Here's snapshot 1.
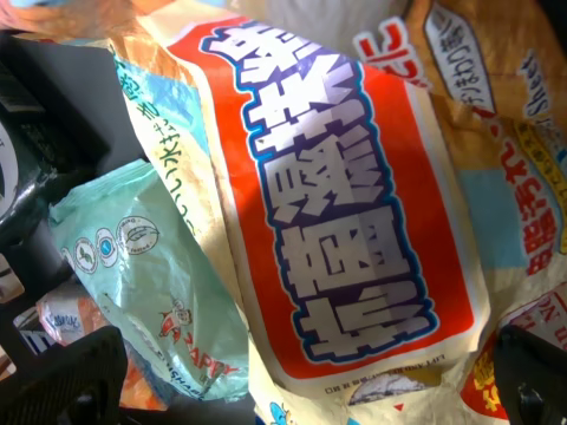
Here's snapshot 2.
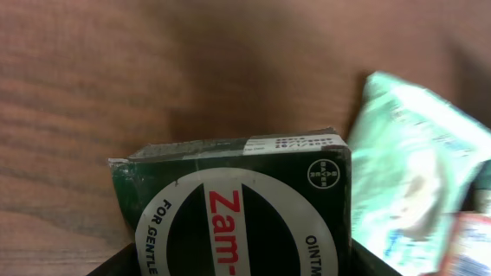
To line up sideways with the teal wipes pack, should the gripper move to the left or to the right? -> right
